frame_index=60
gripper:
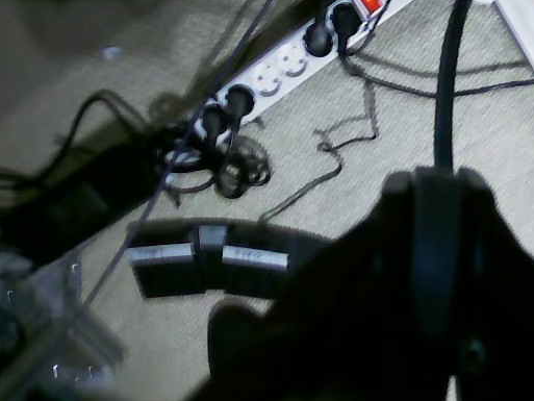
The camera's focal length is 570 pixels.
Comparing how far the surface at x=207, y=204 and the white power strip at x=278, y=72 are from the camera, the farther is the surface at x=207, y=204.
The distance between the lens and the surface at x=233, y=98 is 735 mm.
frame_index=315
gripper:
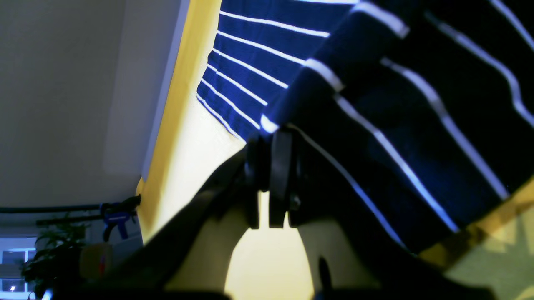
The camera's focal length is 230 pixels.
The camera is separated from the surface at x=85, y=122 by 596 mm.
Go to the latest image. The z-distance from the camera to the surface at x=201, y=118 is 428 mm.
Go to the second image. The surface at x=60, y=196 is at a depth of 680 mm.
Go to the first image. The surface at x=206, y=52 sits 814 mm from the camera.
